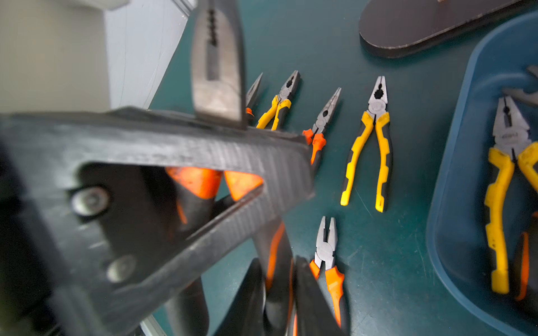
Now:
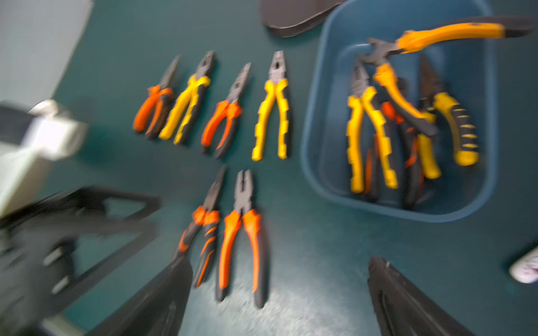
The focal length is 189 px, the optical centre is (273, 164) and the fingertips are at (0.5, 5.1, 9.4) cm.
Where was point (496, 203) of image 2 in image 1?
out of view
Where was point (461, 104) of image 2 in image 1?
out of view
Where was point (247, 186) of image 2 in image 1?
[331, 236]
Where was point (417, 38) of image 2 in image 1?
out of view
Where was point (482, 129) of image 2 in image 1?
out of view
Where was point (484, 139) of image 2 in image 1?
out of view
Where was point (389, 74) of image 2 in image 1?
out of view
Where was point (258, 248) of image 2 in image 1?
[341, 320]
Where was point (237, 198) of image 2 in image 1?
[319, 248]
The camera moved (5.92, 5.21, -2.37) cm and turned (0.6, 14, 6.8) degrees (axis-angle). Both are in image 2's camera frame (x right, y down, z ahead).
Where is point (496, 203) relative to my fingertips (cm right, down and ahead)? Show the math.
In image 1: out of view, so can't triangulate
Estimated depth ≈ 20.4 cm
Right of the camera ≈ 24.2 cm
Down from the camera ≈ 4.0 cm
From the fingertips = (right, down, depth) − fingertips = (24.2, 4.0, 20.4) − (0.5, 5.1, 9.4) = (23.7, -1.1, 11.0) cm
Would closing now pinch that exact spot? no
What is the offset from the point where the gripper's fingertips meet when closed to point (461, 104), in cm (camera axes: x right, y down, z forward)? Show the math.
In image 1: out of view, so can't triangulate
Estimated depth ≈ 20.8 cm
Right of the camera ≈ 20.7 cm
Down from the camera ≈ -6.1 cm
From the fingertips = (right, down, depth) − fingertips = (20.7, -6.1, 20.8) − (0.5, 5.1, 9.4) = (20.2, -11.2, 11.4) cm
Would closing now pinch that exact spot? no
